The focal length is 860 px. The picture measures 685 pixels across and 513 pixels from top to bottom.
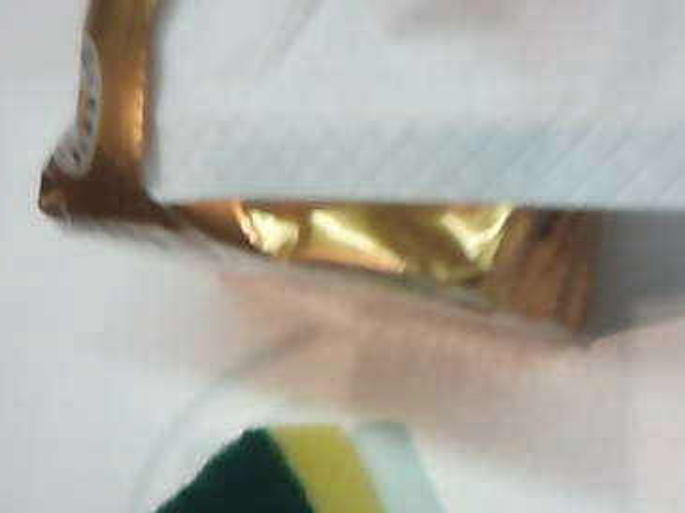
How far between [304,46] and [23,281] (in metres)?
0.18

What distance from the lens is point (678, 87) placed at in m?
0.11

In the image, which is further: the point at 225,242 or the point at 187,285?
the point at 187,285

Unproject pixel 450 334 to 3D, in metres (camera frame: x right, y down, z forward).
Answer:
(0.022, 0.016, 0.171)

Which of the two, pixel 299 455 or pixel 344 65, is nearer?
pixel 344 65

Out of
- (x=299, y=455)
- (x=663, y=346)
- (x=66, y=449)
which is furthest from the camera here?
(x=66, y=449)

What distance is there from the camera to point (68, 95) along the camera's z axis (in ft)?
0.89

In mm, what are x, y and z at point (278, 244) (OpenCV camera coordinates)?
(-10, -2, 128)

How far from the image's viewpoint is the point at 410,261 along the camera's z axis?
0.389 feet

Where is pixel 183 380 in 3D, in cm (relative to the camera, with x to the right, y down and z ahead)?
(-4.0, 3.2, 21.8)

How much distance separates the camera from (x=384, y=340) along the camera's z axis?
0.596 ft

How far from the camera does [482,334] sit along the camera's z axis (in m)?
0.17

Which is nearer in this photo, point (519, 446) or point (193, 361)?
point (519, 446)

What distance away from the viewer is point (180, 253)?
165 mm

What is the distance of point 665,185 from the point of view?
111mm

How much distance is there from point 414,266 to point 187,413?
115 millimetres

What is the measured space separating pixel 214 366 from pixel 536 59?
0.13 m

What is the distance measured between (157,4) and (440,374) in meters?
0.09

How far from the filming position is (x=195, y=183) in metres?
0.13

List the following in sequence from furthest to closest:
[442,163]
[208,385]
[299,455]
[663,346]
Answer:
1. [208,385]
2. [299,455]
3. [663,346]
4. [442,163]

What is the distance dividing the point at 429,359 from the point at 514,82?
2.89 inches

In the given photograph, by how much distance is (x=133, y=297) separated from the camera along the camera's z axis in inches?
9.33

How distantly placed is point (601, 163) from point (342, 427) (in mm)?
94
